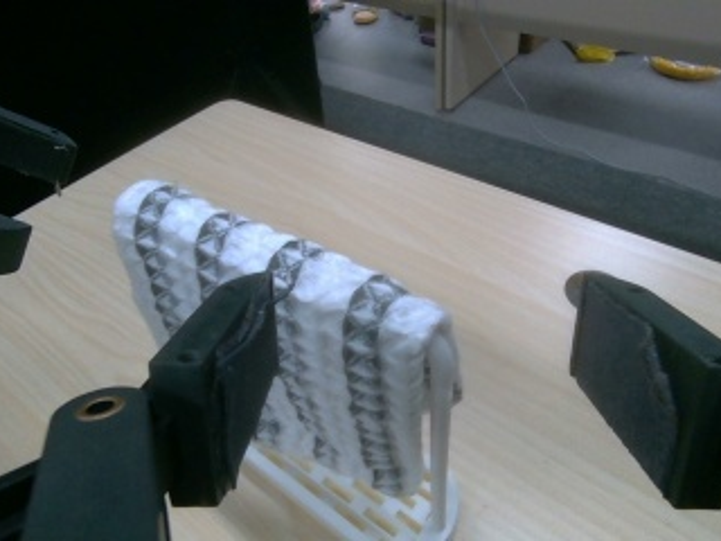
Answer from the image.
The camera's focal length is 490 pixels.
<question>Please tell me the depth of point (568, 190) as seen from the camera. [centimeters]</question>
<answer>144.3 centimeters.</answer>
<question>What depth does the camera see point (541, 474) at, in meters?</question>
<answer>0.293 meters.</answer>
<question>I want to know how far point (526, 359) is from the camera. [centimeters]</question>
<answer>34.9 centimeters.</answer>
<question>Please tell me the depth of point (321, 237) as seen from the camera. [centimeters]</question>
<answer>46.5 centimeters.</answer>
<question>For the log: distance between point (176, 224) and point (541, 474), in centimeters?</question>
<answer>25.3 centimeters.</answer>
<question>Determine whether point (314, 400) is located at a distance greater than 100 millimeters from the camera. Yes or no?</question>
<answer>Yes.</answer>
